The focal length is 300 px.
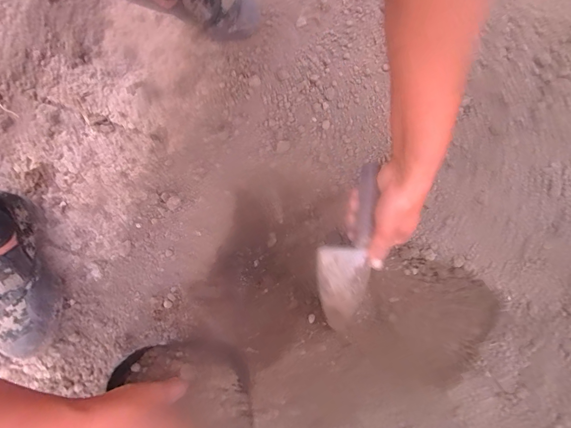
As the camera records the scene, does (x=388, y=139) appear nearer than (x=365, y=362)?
No

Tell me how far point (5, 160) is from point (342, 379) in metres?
0.647

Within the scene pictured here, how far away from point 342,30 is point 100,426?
67.9 cm

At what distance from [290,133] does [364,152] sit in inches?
5.27

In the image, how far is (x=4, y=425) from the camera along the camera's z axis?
0.642 feet

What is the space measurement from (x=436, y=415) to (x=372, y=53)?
1.994 feet

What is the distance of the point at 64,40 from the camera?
575 mm

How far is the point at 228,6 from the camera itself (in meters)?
0.523

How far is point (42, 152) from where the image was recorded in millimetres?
513

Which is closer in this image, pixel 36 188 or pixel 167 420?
pixel 167 420

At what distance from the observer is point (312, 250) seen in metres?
0.522

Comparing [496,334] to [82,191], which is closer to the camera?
[496,334]

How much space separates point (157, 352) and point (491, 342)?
44.6 centimetres

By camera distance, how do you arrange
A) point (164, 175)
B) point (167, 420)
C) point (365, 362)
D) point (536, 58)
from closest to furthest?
point (167, 420) → point (365, 362) → point (164, 175) → point (536, 58)

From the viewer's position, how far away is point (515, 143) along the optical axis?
498mm

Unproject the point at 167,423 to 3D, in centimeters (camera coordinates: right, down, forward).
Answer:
(-10.4, 18.5, 26.7)

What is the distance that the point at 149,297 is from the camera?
438 mm

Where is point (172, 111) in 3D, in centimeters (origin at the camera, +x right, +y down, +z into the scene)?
(-20.0, -18.2, 53.5)

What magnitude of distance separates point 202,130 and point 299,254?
270 mm

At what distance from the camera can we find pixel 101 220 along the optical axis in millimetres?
482

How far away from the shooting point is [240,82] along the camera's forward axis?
0.524 m

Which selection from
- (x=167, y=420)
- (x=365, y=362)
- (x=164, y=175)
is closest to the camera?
(x=167, y=420)

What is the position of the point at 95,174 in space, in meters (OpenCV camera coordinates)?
(-0.317, -0.065, 0.504)
